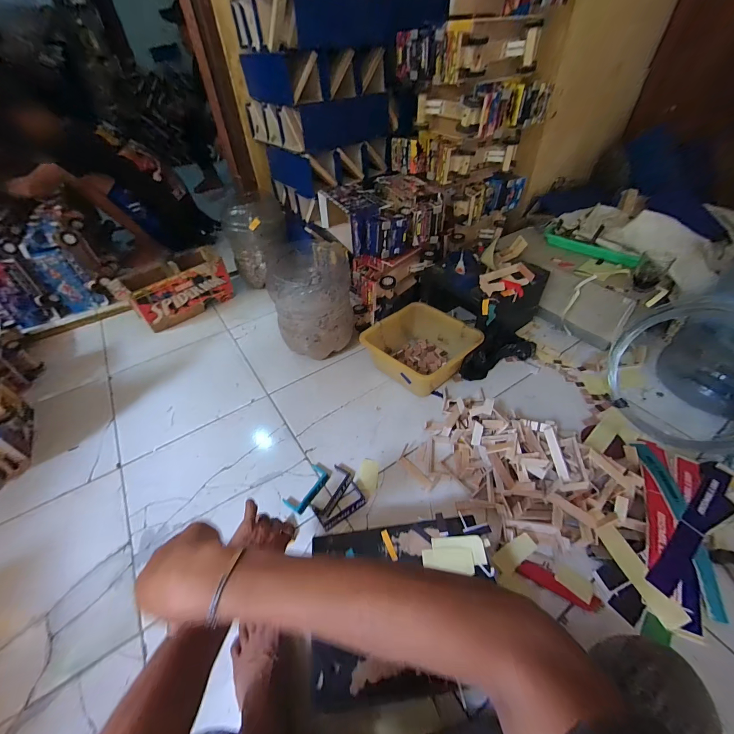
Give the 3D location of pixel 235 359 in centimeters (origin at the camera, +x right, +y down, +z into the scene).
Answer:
(-43.1, -2.5, 108.9)

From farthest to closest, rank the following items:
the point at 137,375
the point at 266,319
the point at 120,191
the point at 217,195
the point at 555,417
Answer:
the point at 217,195, the point at 120,191, the point at 266,319, the point at 137,375, the point at 555,417

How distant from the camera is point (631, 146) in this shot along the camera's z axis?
1239 millimetres

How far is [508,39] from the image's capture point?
84.2cm

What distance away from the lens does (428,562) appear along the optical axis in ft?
1.719

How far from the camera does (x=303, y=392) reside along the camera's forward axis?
97.3 cm

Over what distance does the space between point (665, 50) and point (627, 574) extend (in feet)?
5.317

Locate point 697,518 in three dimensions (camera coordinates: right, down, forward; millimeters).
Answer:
(627, 287, 631)

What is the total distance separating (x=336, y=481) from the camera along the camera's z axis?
75.9 cm

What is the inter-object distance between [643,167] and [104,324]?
2.074m

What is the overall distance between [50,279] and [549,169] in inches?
71.97

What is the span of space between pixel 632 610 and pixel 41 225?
1836 mm

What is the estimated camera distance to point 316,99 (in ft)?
3.222

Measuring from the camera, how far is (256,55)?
3.309 ft

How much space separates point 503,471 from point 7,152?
198.6cm

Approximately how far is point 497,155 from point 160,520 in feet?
4.456

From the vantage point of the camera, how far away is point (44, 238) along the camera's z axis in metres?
1.106

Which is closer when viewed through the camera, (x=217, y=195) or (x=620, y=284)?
(x=620, y=284)

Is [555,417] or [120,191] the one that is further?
[120,191]

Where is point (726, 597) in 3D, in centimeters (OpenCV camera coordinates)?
(62.1, 39.8, 57.3)

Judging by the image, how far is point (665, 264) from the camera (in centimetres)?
81.3

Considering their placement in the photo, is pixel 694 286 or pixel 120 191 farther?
pixel 120 191

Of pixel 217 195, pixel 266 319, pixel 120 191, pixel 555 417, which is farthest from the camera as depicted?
pixel 217 195
